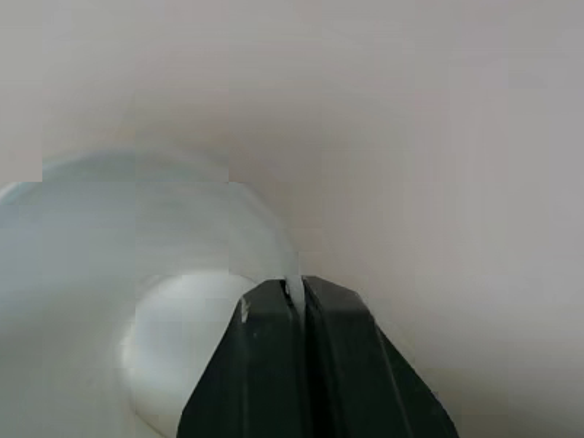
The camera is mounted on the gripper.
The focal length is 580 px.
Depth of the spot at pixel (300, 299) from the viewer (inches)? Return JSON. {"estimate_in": 3.4}
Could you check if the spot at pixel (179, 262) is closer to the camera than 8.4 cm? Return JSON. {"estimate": false}
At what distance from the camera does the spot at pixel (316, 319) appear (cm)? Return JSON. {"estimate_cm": 7.7}
